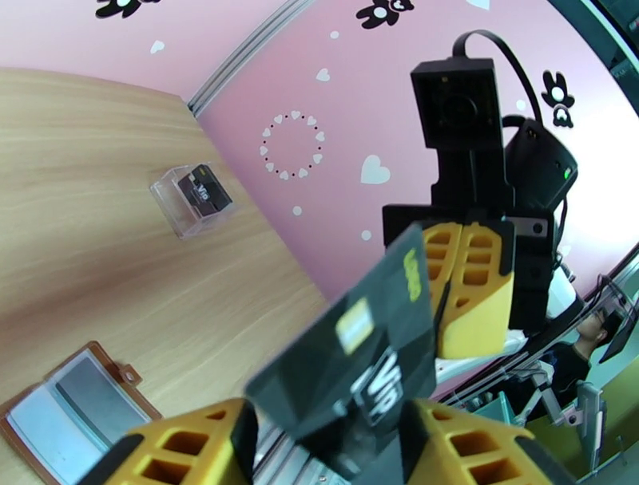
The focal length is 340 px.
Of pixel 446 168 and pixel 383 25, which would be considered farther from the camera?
pixel 383 25

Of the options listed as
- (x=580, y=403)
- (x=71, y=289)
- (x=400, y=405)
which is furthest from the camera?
(x=580, y=403)

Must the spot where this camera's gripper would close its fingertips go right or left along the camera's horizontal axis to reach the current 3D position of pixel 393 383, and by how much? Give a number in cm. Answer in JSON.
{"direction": "right", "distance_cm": 1.7}

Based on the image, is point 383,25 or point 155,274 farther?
point 383,25

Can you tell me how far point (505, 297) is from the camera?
0.369ft

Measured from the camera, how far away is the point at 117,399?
24.0cm

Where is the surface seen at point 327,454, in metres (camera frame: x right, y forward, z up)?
(0.001, 0.077, -0.055)

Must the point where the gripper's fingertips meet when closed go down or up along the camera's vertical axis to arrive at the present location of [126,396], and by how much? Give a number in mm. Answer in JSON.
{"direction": "down", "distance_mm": 91}

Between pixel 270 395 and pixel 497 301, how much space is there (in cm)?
9.1

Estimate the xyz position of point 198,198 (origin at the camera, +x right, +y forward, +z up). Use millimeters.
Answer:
(-198, 503, 80)

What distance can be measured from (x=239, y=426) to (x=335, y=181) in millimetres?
714

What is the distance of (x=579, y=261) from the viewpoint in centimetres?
61.6

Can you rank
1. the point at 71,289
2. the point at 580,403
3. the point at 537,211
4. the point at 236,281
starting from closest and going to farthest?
the point at 537,211 < the point at 71,289 < the point at 236,281 < the point at 580,403

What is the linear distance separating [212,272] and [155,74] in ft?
1.710

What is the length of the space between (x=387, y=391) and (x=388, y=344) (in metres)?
0.017

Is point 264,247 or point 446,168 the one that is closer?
point 446,168

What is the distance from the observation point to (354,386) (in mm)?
77

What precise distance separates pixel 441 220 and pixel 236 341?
35.3 centimetres

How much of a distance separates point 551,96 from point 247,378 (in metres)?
0.842

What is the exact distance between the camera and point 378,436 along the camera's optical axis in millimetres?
92

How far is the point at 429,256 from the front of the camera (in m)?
0.145

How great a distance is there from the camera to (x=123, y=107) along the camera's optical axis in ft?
1.728

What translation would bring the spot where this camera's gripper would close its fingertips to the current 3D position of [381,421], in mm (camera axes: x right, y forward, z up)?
(15, 0, -4)

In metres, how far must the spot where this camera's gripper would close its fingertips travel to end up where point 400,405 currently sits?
0.023

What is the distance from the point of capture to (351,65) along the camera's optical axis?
0.705m

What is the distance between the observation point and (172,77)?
0.680 m

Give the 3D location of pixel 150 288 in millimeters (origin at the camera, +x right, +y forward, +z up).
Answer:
(-214, 372, -49)
